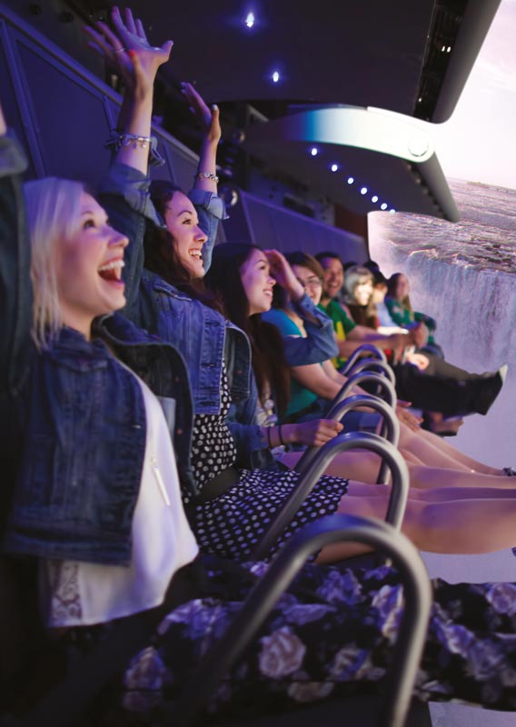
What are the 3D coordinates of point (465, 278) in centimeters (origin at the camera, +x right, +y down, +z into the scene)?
(151, -62, 496)

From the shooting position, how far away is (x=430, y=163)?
26.7 feet

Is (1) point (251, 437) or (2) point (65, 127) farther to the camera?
(2) point (65, 127)

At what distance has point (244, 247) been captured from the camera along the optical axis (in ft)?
7.70

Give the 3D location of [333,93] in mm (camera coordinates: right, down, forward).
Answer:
(628, -2236, 5664)

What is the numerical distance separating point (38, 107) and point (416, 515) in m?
1.79

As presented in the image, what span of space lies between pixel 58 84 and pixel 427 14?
8.45 ft

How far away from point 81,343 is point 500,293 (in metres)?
4.16

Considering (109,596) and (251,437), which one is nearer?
(109,596)

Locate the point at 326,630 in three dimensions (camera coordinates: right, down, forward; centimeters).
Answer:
(9, 37, 94)

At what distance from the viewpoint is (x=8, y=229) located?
0.91 metres

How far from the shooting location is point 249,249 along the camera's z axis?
7.63ft

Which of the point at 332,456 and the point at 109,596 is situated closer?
the point at 109,596

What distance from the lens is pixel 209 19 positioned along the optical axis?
4.02 meters

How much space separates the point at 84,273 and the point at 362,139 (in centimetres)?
733

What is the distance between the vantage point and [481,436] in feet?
13.8

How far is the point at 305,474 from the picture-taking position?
1383 millimetres

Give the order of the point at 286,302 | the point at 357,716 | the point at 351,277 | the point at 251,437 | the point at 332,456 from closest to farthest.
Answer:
1. the point at 357,716
2. the point at 332,456
3. the point at 251,437
4. the point at 286,302
5. the point at 351,277

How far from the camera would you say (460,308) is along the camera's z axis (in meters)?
5.19

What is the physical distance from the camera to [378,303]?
17.0 feet

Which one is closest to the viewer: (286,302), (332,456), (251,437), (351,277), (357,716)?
(357,716)

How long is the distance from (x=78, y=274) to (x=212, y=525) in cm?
69

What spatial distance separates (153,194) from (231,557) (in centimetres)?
100
